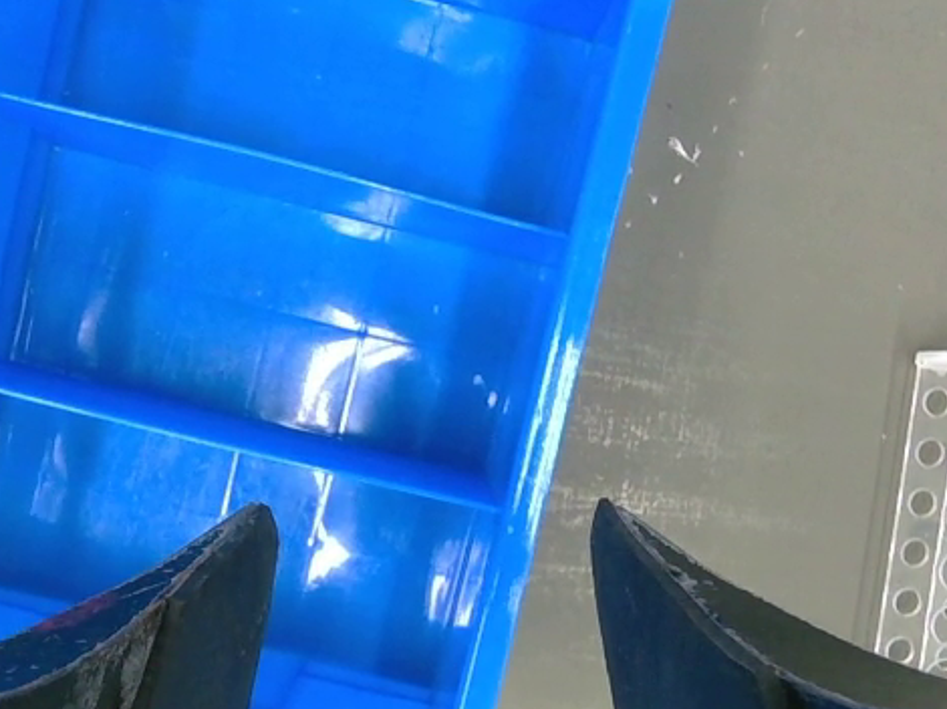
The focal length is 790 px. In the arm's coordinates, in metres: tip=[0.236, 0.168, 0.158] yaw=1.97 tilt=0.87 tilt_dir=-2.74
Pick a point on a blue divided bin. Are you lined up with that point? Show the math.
Blue divided bin: at (222, 216)
Spot straight below the gripper: (437, 479)
Offset right in the picture ≈ -0.079 m
Offset up in the picture ≈ 0.092 m
Picture right, in the arm's axes = (cos(yaw), sin(yaw)) = (cos(1.97), sin(1.97)) = (-0.389, 0.921)
Picture up, in the arm's axes = (-sin(yaw), cos(yaw)) = (-0.921, -0.389)
Move = offset right × picture right + offset up × picture up = -0.079 × (-0.389, 0.921) + 0.092 × (-0.921, -0.389) = (-0.054, -0.109) m
Goal = tip + move = (0.236, 0.168) + (-0.054, -0.109) = (0.182, 0.059) m
Distance to move = √((-0.054)² + (-0.109)²) = 0.122 m
Lined up (within 0.02 m)? 0.122 ≥ 0.02, so no
